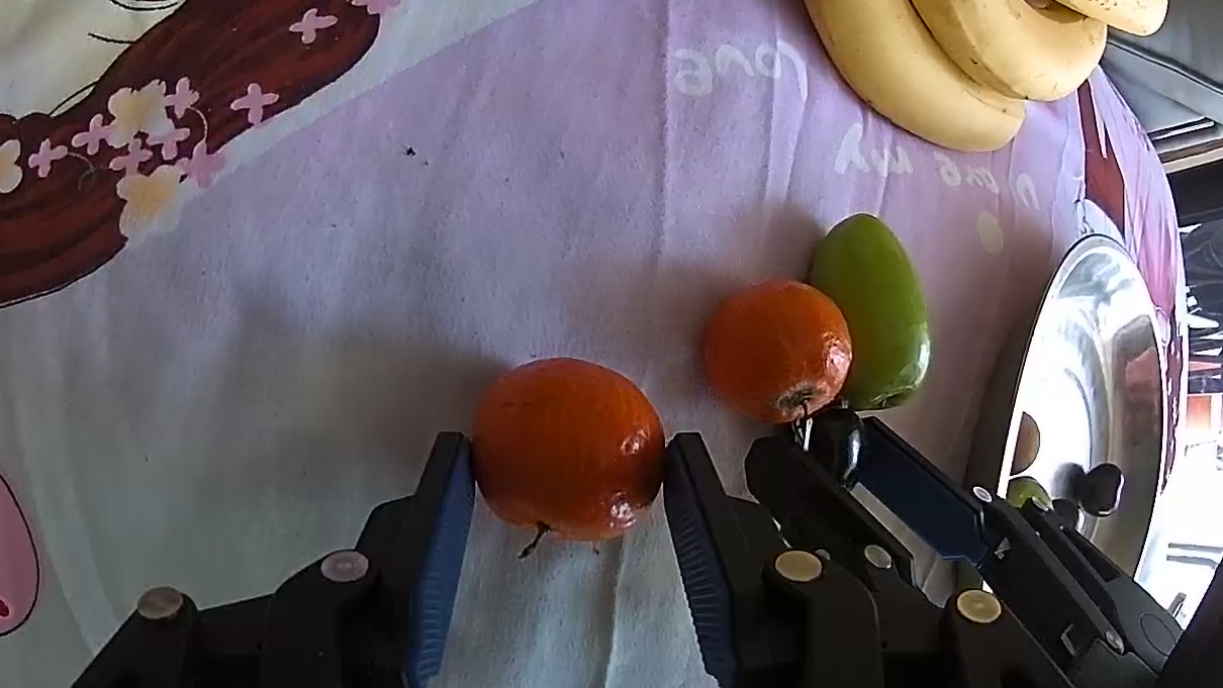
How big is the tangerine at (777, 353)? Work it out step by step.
Real size ≈ 3.5 cm
Edge pixels: (777, 281), (777, 422)
Size in pixels = 422 − 281 = 141 px
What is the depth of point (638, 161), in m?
0.16
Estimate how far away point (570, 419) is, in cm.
11.3
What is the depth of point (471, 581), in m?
0.13
